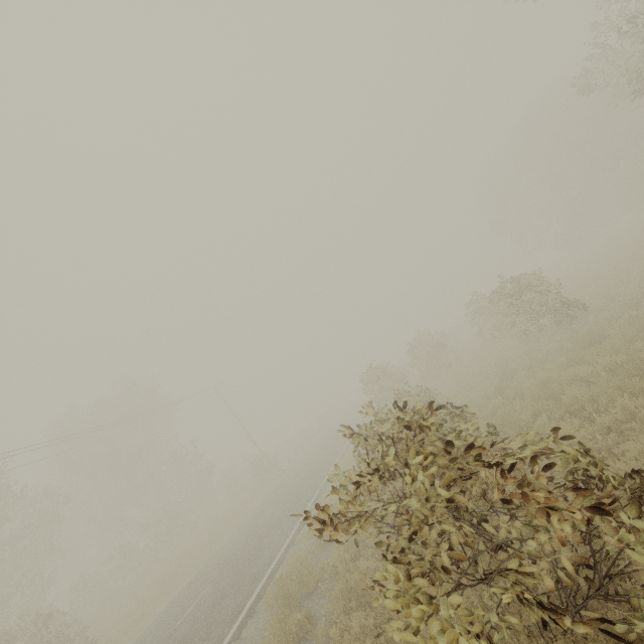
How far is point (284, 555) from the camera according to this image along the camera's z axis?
10.7 metres

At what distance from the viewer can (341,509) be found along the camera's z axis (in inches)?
136

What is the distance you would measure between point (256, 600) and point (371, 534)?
7.49 m

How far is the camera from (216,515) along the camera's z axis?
29203 millimetres

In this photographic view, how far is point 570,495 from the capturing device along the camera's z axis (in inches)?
123

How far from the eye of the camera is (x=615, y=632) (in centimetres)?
298

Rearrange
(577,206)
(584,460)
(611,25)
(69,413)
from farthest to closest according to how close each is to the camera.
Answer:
(577,206) → (69,413) → (611,25) → (584,460)

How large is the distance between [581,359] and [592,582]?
8.45 metres

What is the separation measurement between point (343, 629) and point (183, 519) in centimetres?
2669

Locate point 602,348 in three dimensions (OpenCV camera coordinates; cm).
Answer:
(760, 72, 873)

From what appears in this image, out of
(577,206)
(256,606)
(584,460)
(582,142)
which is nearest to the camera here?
(584,460)

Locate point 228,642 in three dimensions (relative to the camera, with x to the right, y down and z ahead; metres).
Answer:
(-2.22, 7.65, 7.68)

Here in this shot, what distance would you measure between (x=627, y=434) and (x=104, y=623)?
24807 millimetres

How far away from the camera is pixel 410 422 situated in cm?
379

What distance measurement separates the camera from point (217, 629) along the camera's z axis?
849cm

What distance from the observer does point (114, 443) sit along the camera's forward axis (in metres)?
29.7

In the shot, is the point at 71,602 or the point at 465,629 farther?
the point at 71,602

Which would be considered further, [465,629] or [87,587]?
[87,587]

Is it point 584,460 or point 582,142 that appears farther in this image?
point 582,142

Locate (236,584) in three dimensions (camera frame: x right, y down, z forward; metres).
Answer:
(-2.78, 8.58, 10.54)
